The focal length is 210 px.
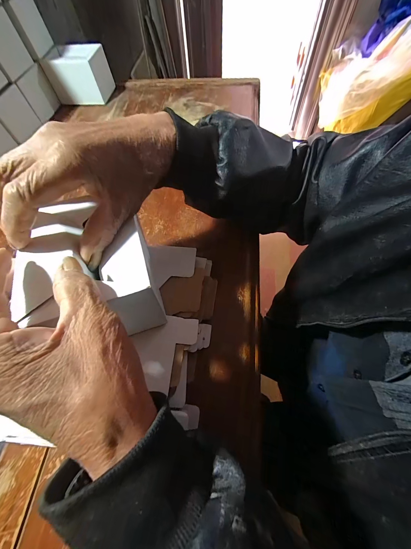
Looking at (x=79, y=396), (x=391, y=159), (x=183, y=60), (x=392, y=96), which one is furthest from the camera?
(x=183, y=60)

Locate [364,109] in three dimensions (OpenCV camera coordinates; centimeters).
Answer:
(90.0, -93.0, 120.7)

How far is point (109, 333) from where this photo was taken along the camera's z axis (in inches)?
4.65

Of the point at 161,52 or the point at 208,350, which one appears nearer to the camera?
the point at 208,350

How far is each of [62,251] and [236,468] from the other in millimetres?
184

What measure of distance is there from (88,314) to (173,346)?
0.11 m

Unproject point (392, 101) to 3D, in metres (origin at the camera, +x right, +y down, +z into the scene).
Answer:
(0.989, -0.914, 1.127)

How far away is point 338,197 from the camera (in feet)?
0.77

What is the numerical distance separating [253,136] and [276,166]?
1.59 inches

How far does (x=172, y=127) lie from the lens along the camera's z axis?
0.18m

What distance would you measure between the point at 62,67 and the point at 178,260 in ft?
1.80

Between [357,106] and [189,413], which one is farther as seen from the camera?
[357,106]

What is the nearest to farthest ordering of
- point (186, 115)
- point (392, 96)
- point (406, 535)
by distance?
point (406, 535) < point (186, 115) < point (392, 96)

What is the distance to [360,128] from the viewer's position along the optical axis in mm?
1216

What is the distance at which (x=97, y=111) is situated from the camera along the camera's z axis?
508mm

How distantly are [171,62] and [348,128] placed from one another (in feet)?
3.71

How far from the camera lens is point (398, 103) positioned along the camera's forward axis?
112.2cm

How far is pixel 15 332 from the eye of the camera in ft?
0.34

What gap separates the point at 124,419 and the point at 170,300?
0.456 feet

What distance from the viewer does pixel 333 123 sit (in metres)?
1.44

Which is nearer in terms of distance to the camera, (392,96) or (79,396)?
(79,396)

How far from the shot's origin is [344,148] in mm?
239

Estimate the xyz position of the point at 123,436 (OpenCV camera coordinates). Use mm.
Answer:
(-39, 77, 101)
